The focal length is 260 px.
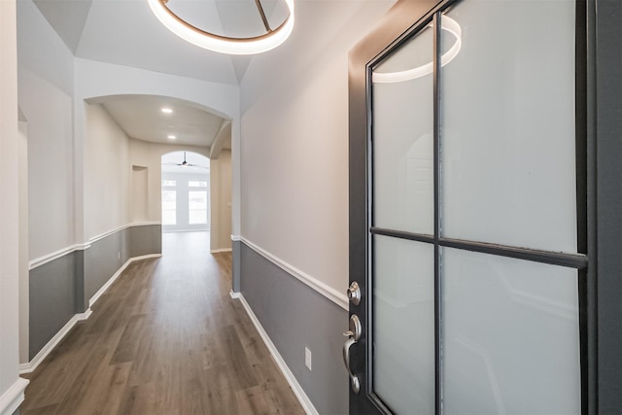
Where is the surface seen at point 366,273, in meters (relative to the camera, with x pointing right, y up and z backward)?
(0.19, -0.22, -0.87)

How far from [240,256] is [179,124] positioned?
3.10 metres

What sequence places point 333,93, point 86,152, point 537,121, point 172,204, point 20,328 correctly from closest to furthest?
1. point 537,121
2. point 333,93
3. point 20,328
4. point 86,152
5. point 172,204

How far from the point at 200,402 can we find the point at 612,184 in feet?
7.47

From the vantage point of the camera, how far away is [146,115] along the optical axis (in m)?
4.50

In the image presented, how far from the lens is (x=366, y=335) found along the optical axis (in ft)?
2.85

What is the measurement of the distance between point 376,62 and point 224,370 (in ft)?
7.74

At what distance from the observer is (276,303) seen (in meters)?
2.22

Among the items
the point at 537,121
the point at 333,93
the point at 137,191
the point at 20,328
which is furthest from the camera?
the point at 137,191

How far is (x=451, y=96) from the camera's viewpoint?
641 mm

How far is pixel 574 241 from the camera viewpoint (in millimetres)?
438

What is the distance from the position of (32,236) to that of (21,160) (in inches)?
24.7

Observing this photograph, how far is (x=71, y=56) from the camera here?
2826mm

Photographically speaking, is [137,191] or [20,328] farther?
[137,191]

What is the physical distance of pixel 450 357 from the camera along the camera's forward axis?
2.11 feet

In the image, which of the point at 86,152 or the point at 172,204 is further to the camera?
the point at 172,204

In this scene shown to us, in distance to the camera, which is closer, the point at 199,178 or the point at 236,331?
the point at 236,331

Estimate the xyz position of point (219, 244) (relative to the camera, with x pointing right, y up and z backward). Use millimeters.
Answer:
(-2519, -1013, -7172)

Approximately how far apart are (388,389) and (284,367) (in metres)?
1.47

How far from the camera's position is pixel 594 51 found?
1.26ft

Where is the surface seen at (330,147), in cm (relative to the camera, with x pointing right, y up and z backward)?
(11, 32, -139)

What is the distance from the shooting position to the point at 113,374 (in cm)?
205

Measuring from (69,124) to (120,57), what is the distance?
932 millimetres
